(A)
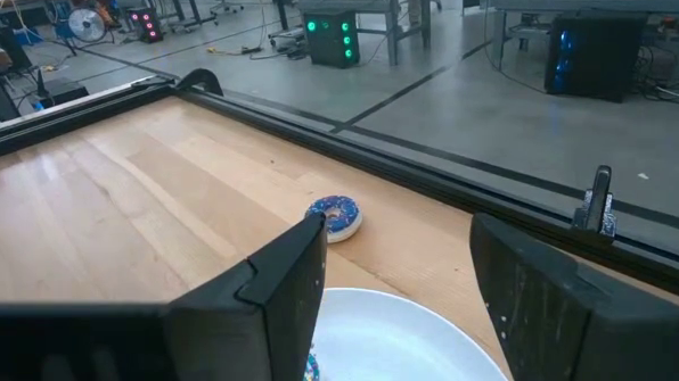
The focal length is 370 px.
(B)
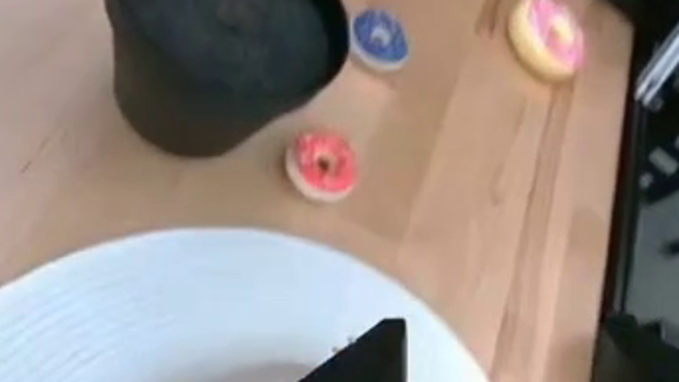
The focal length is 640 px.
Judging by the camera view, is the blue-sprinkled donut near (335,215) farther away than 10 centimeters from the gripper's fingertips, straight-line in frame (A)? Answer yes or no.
Yes.
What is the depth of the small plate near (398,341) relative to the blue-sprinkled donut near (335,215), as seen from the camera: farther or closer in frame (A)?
closer
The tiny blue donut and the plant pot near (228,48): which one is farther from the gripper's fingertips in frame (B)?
tiny blue donut
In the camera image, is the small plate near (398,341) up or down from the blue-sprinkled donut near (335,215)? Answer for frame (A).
down
